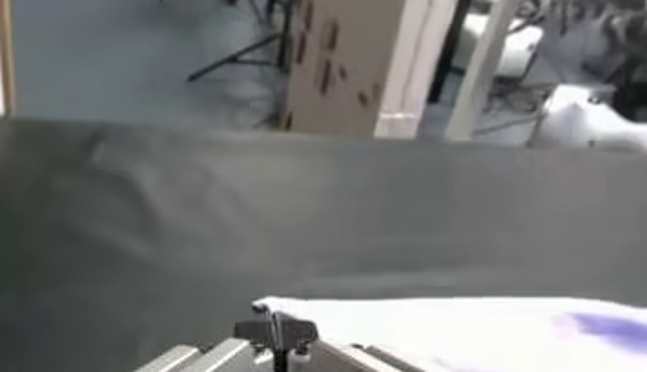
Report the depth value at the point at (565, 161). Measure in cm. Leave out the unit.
63.0

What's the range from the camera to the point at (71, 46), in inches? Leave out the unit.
99.7

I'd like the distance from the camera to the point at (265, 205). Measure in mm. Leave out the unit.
464

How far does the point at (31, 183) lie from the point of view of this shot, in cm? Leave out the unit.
42.6

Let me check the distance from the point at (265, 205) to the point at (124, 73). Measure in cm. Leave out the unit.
215.2

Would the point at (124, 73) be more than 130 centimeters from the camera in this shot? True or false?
true

